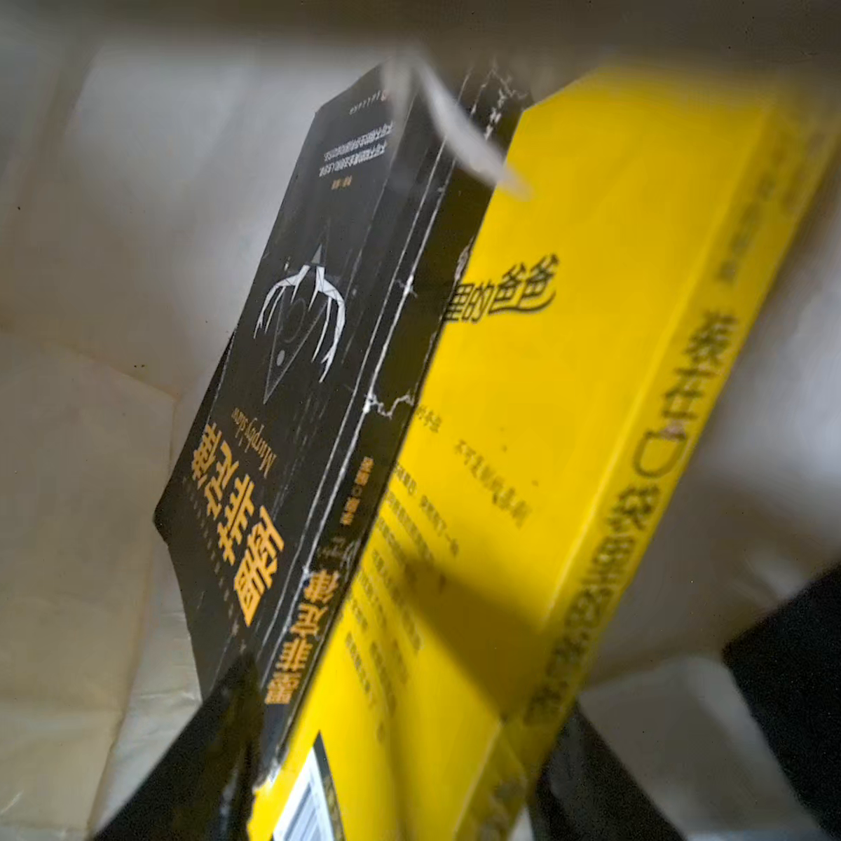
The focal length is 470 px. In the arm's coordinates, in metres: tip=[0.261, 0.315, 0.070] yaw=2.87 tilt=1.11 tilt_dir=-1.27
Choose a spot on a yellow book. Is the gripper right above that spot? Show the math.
Yellow book: pixel (605, 302)
Spot straight below the gripper: (374, 679)
Gap right in the image ≈ 0.059 m
Gap up in the image ≈ 0.051 m
Image right, in the arm's axes = (cos(yaw), sin(yaw)) = (cos(2.87), sin(2.87)) = (-0.963, 0.268)
Image up, in the arm's axes = (-sin(yaw), cos(yaw)) = (-0.268, -0.963)
Move = gap right × image right + gap up × image up = 0.059 × (-0.963, 0.268) + 0.051 × (-0.268, -0.963) = (-0.070, -0.033) m
New position = tip + move = (0.261, 0.315) + (-0.070, -0.033) = (0.191, 0.282) m
Distance to move = √((-0.070)² + (-0.033)²) = 0.077 m
Lined up (within 0.02 m)? 0.077 ≥ 0.02, so no
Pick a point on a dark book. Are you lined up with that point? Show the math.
Dark book: pixel (264, 512)
Spot straight below the gripper: (374, 679)
Gap right in the image ≈ -0.038 m
Gap up in the image ≈ 0.035 m
Image right, in the arm's axes = (cos(yaw), sin(yaw)) = (cos(2.87), sin(2.87)) = (-0.963, 0.268)
Image up, in the arm's axes = (-sin(yaw), cos(yaw)) = (-0.268, -0.963)
Move = gap right × image right + gap up × image up = -0.038 × (-0.963, 0.268) + 0.035 × (-0.268, -0.963) = (0.027, -0.044) m
New position = tip + move = (0.261, 0.315) + (0.027, -0.044) = (0.288, 0.271) m
Distance to move = √(0.027² + (-0.044)²) = 0.052 m
Lined up (within 0.02 m)? 0.052 ≥ 0.02, so no
